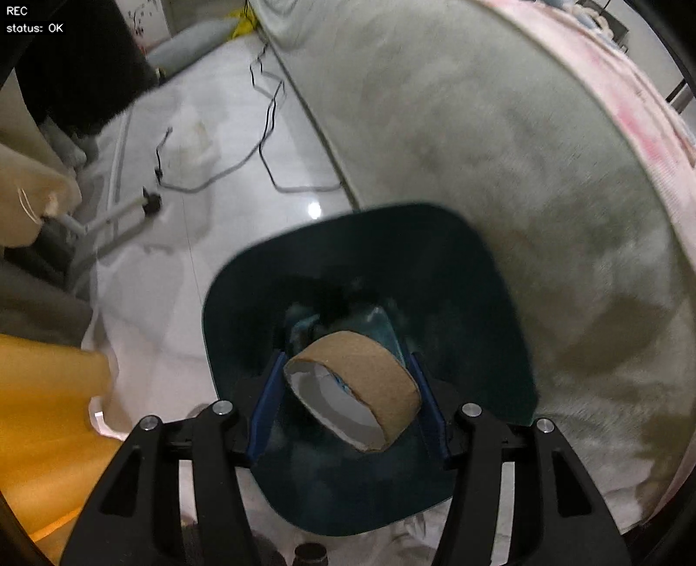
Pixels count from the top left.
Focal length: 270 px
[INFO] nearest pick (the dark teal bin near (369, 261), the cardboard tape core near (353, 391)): The cardboard tape core
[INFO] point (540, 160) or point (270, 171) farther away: Point (270, 171)
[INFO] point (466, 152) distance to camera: 16 cm
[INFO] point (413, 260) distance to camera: 26 cm
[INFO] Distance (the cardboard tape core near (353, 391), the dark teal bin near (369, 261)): 19 cm
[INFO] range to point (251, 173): 50 cm
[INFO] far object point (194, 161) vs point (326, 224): Point (194, 161)
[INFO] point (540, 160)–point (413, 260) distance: 16 cm
